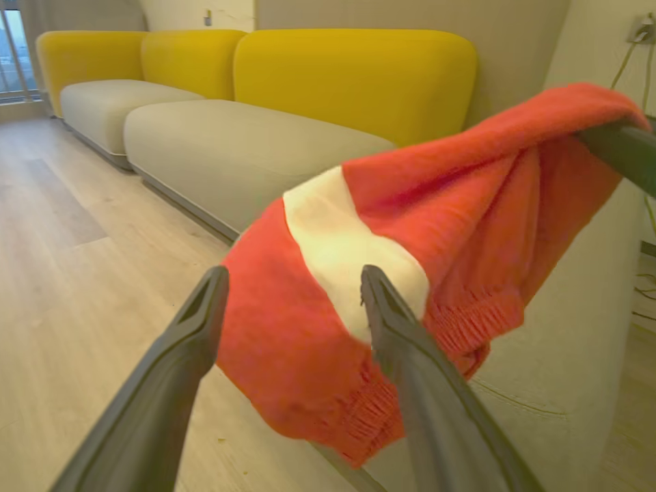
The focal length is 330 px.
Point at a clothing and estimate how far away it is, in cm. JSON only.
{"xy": [448, 206], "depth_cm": 13.3}
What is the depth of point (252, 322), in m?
0.159
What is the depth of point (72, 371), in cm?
71.3
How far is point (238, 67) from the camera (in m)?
1.758
